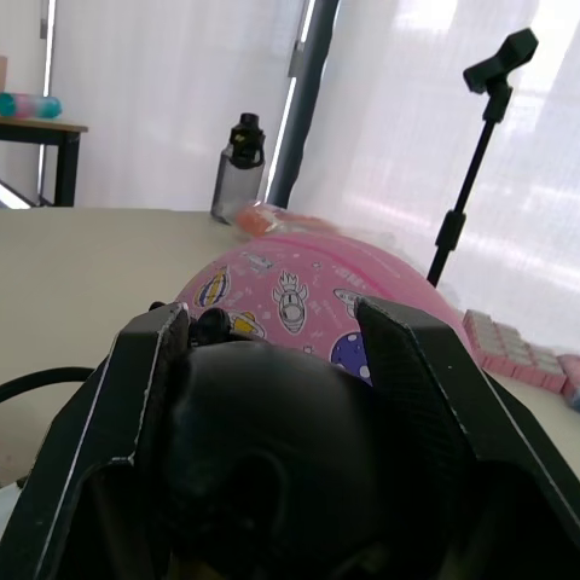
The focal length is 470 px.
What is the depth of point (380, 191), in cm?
96.2
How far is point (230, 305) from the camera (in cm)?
21.1
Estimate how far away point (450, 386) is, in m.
0.063
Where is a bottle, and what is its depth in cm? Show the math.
Position in the image: (241, 168)
Opposite edges: (229, 222), (251, 113)
Apparent size = sqrt((251 - 229)^2 + (222 - 113)^2) = 111 px
Real size ≈ 21.5 cm
Depth = focal length * real size / apparent size = 470 * 21.5 / 111 = 91.0 cm
